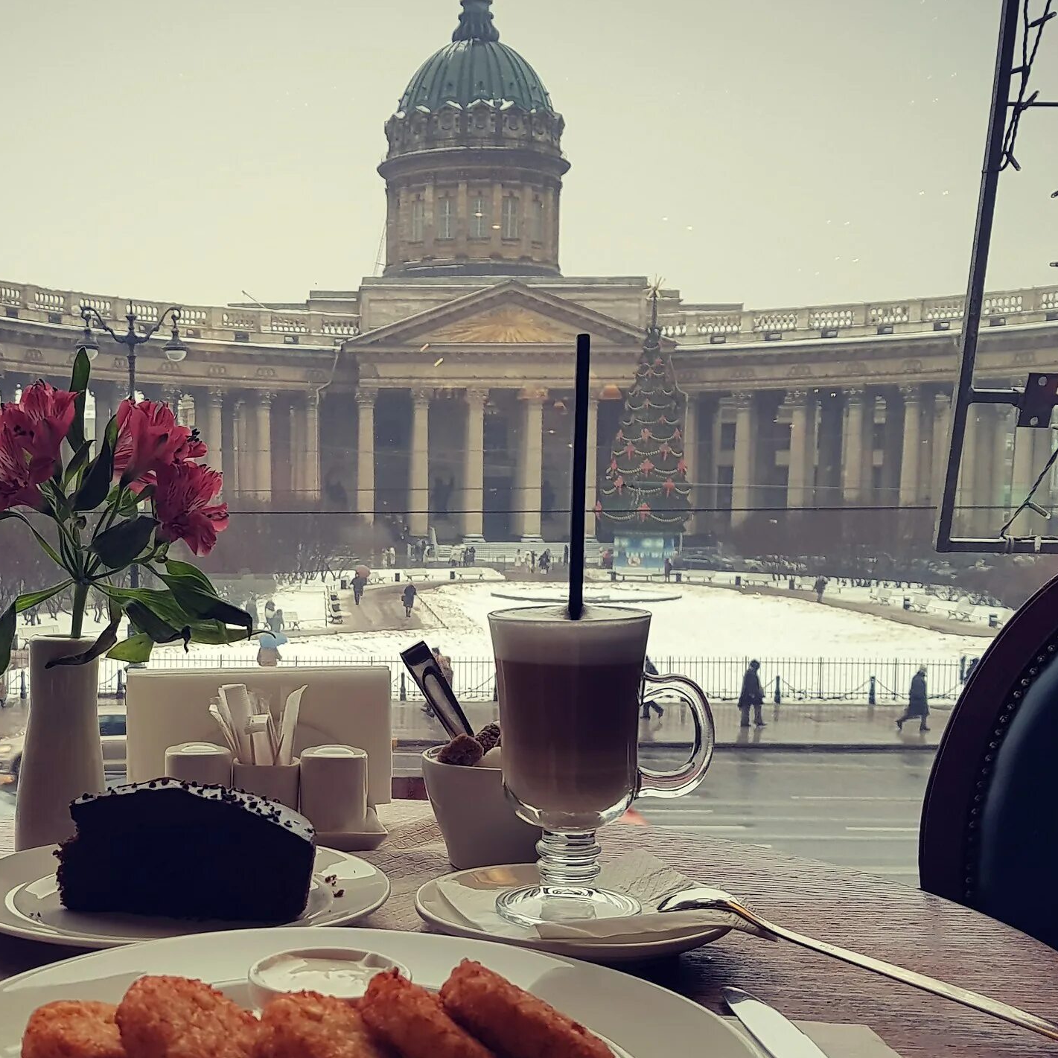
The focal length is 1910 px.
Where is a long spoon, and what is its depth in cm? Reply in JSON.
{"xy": [896, 972], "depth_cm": 74.9}
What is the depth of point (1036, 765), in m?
1.037
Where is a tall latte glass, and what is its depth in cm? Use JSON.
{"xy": [580, 746], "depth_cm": 83.3}
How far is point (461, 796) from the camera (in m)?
0.945
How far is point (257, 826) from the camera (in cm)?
80.6
